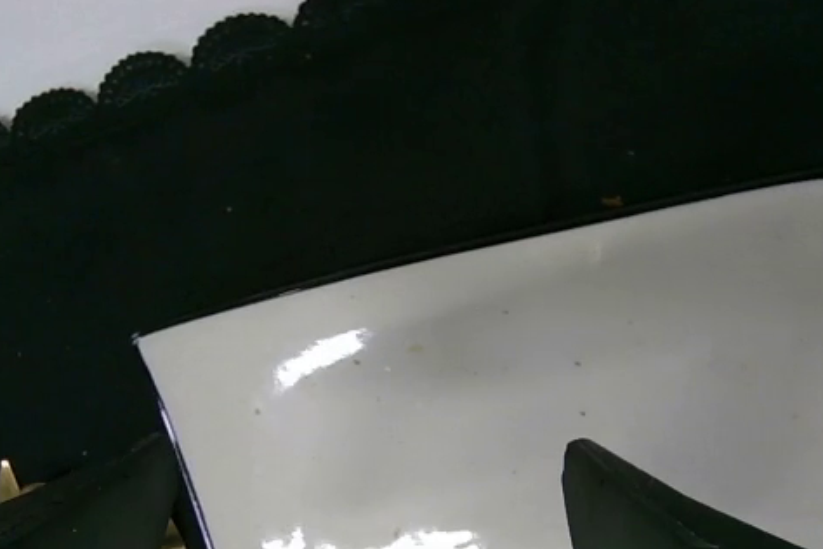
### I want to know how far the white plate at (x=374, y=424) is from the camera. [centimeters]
22.5 cm

